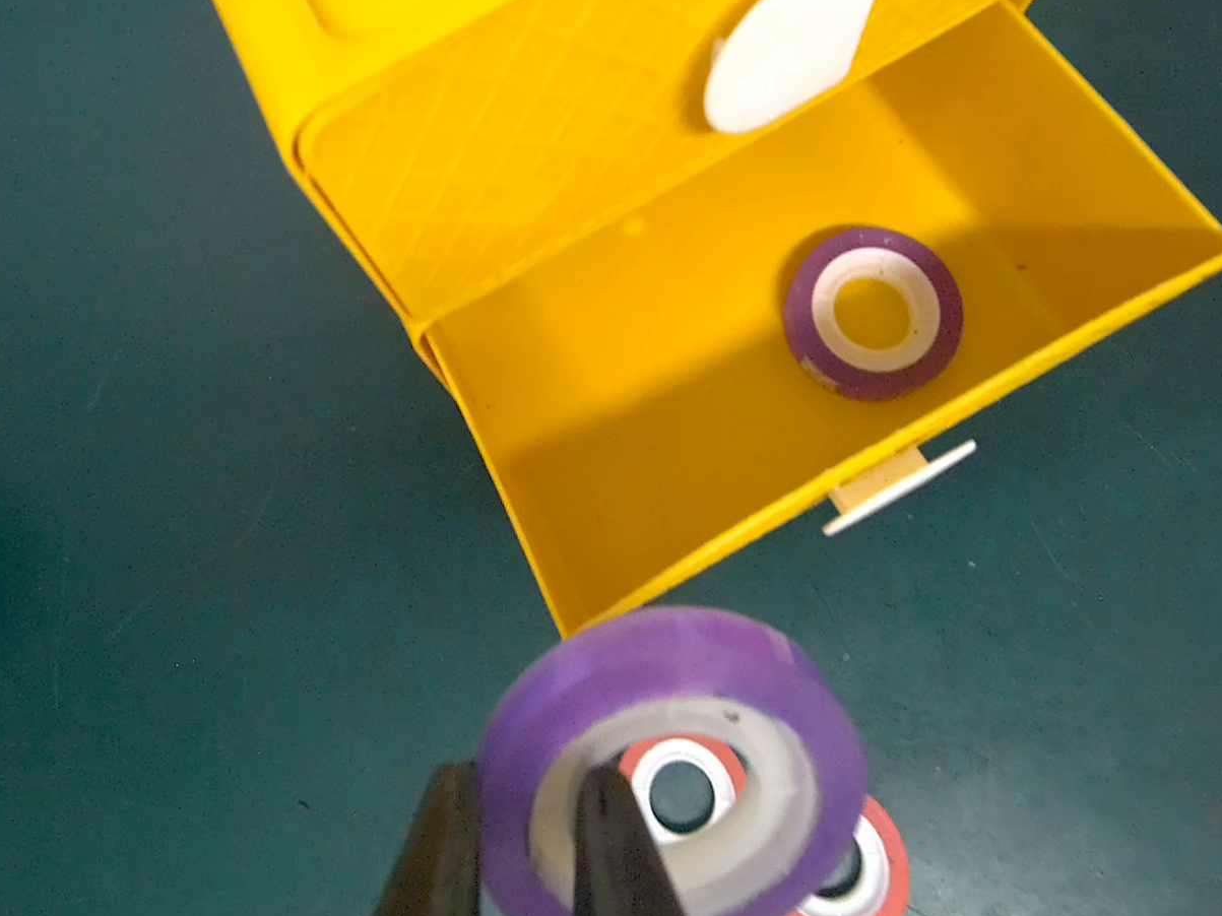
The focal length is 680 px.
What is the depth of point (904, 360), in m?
0.217
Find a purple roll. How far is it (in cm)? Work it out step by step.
Position in the image: (863, 253)
Endpoints: (812, 254), (935, 376)
Span in pixels = sqrt((935 - 812)^2 + (376 - 254)^2) = 173 px
Actual span ≈ 5.3 cm
Distance = focal length * actual span / span in pixels = 680 * 5.3 / 173 = 20.8 cm
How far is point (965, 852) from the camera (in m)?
0.247
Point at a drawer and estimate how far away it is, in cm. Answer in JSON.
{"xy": [660, 435], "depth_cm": 23.2}
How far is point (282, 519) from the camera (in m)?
0.317
